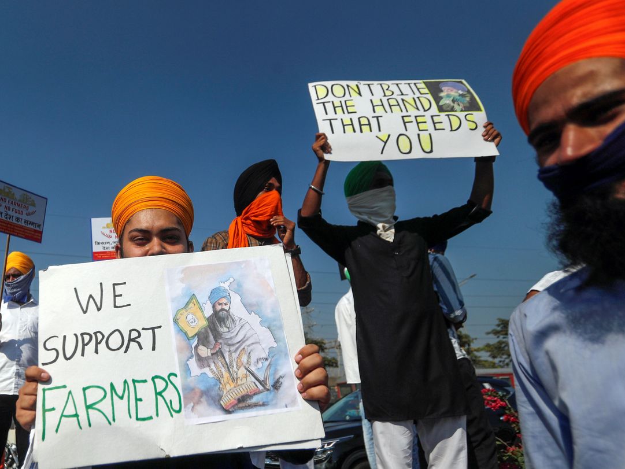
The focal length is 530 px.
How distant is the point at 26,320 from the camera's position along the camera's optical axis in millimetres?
5893

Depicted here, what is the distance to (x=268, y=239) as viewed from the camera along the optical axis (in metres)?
3.40

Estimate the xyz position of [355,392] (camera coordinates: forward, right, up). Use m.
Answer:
(7.56, 0.61, -2.26)

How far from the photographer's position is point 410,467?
2936 mm

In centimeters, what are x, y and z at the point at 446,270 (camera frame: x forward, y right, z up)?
(405, 102, -28)

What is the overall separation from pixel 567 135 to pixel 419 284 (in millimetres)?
1904

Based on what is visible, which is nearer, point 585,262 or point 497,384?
point 585,262

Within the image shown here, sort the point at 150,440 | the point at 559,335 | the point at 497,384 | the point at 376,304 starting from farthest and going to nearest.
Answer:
the point at 497,384 > the point at 376,304 > the point at 150,440 > the point at 559,335

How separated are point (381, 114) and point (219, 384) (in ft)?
6.98

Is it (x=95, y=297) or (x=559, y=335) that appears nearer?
(x=559, y=335)

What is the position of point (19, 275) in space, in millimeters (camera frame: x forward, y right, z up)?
(6107, -3445, -482)

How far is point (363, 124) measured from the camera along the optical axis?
3.18 metres

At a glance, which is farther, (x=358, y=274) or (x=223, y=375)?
(x=358, y=274)

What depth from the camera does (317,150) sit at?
314 centimetres

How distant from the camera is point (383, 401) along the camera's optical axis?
2.92 metres

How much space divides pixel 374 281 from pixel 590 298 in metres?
1.92

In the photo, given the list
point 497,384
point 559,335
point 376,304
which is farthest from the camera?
point 497,384

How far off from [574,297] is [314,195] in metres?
2.12

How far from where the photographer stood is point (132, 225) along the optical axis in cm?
218

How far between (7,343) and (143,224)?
184 inches

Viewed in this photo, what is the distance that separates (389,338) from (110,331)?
5.56ft

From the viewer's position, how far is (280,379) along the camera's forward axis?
166cm

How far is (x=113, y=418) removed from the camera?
5.19 feet
